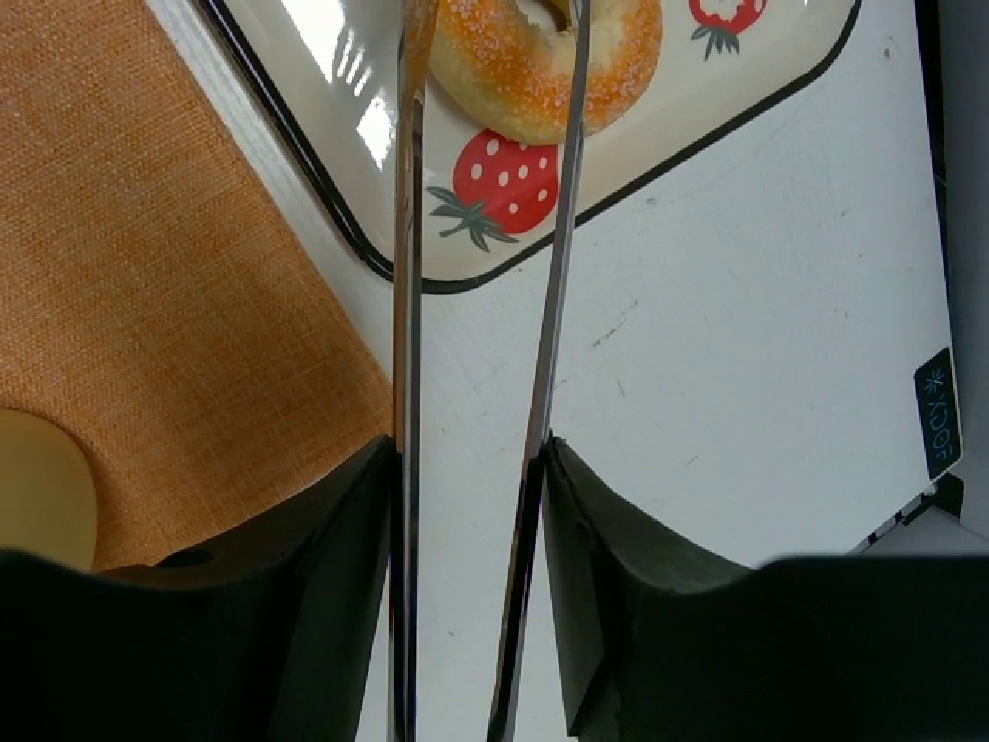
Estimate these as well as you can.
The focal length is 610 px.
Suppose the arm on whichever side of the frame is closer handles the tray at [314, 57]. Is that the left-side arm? Yes
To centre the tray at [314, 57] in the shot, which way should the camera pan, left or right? Left
